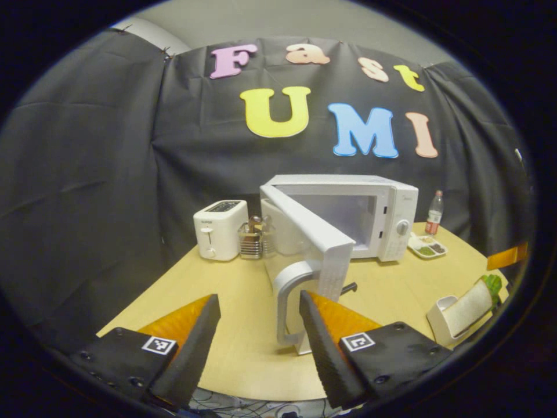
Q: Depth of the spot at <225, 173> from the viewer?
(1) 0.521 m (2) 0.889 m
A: 2
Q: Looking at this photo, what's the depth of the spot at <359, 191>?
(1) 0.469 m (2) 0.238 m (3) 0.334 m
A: 1
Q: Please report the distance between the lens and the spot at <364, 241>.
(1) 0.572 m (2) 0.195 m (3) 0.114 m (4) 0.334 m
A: 1
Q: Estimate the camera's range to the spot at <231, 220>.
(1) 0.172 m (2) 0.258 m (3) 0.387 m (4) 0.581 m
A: 4
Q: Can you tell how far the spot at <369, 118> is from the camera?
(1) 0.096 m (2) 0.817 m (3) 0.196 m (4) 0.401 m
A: 2
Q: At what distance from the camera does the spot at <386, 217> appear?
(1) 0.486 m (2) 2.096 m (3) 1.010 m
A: 1
